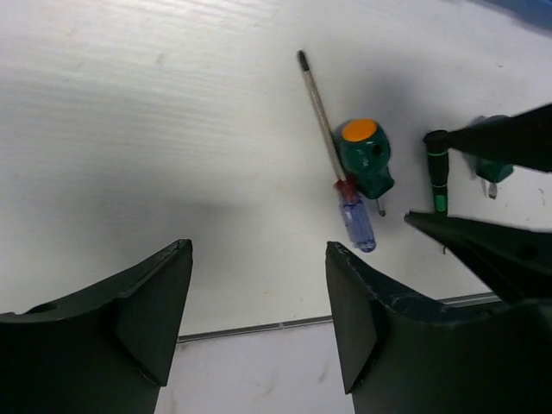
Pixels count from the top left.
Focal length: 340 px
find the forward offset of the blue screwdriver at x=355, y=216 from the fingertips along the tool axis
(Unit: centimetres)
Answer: 8.5 centimetres
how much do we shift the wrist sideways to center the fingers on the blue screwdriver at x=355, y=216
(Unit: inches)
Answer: 2.9 inches right
